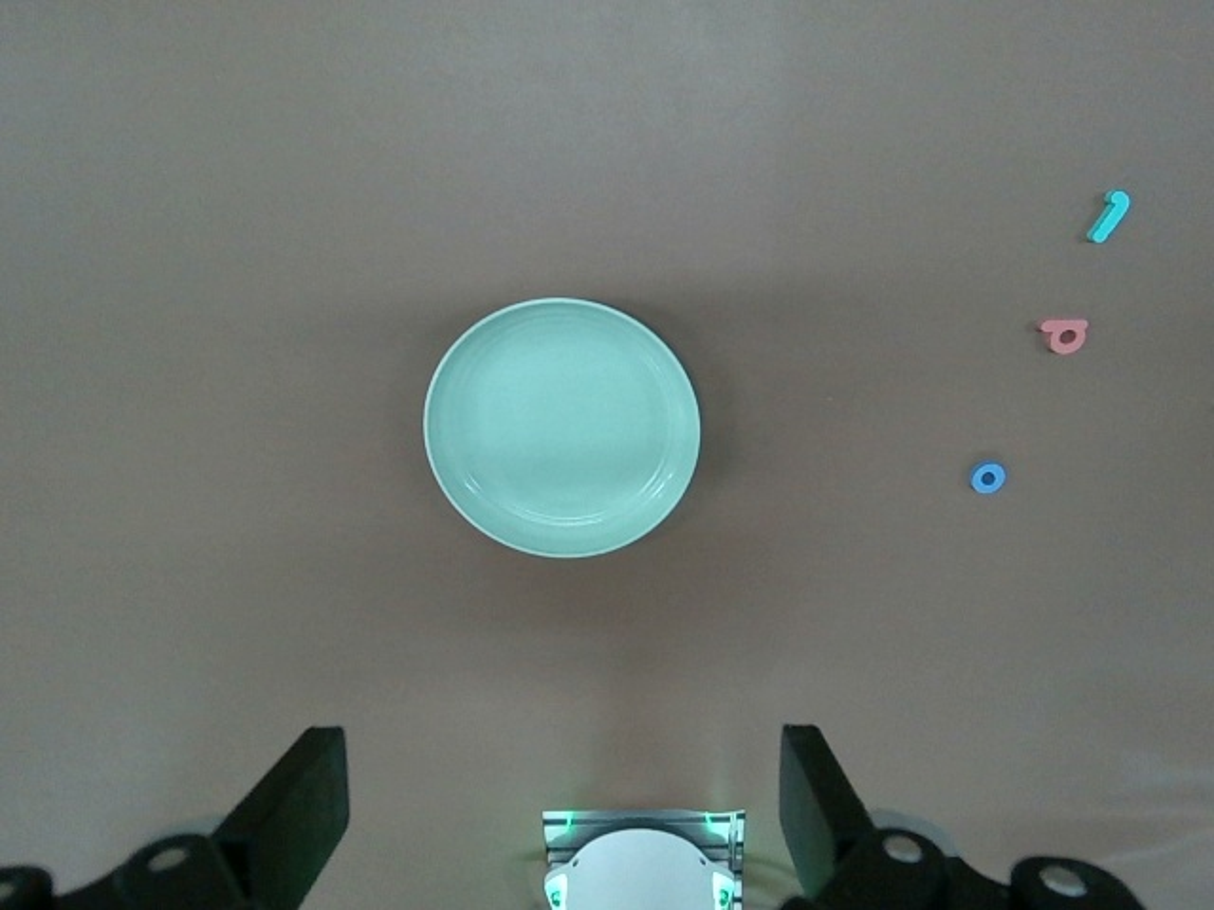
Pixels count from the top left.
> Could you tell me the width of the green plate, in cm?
approx. 19.6 cm
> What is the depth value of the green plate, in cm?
approx. 54.5 cm
